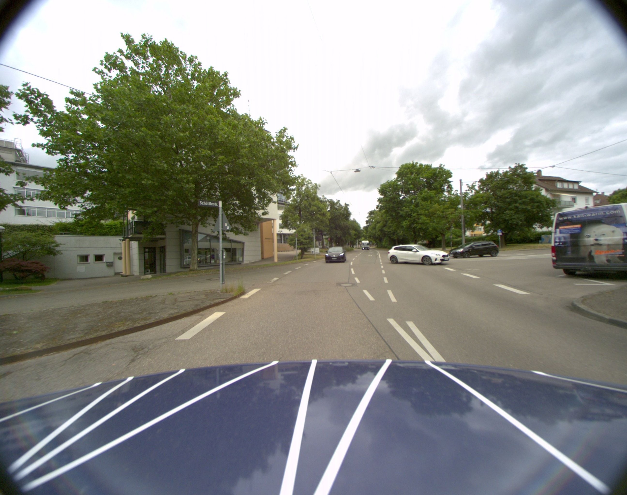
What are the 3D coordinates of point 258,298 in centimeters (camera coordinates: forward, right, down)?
(727, -187, 160)

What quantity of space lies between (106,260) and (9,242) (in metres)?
5.90

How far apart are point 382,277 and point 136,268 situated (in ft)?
73.2

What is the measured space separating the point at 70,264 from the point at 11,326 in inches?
823

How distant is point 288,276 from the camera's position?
12398mm

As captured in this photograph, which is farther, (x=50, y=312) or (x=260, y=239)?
(x=260, y=239)

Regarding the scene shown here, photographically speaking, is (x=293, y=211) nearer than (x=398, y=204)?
Yes

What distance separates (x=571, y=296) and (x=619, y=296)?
86 cm

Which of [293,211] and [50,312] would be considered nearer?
[50,312]

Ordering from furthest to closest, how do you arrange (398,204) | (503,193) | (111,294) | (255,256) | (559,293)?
(398,204) > (503,193) > (255,256) > (111,294) > (559,293)

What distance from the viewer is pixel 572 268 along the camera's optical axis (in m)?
7.82

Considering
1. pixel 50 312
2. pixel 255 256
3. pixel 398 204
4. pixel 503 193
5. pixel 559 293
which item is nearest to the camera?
pixel 50 312

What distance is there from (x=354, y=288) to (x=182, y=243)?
53.2 feet

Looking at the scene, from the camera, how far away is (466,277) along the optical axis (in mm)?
11283

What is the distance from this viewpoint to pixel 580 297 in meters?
6.47

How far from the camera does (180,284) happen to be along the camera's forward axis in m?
11.2

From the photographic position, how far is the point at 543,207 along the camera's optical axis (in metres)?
27.2

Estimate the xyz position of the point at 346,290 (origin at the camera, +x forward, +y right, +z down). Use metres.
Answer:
(9.06, 1.32, 1.68)

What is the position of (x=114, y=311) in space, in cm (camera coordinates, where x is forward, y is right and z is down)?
(588, -534, 163)

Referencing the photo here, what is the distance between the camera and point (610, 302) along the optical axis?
5.32 meters

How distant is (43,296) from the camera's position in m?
9.34

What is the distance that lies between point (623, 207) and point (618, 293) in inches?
3118

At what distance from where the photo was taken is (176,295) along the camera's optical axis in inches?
325
